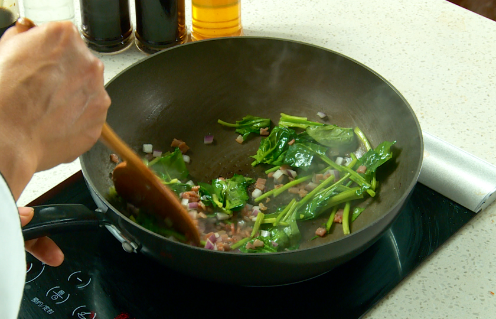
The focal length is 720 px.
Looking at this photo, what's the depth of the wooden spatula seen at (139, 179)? Depth: 57.4 centimetres.
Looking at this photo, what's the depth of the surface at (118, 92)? Depth: 65.7 centimetres.
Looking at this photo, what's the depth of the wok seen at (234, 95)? Depth: 72.8 centimetres.
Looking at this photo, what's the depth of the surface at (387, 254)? Depth: 58.1 centimetres.
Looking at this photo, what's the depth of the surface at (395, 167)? Depth: 62.8 centimetres.
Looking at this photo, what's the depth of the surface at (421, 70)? Depth: 78.7 centimetres.
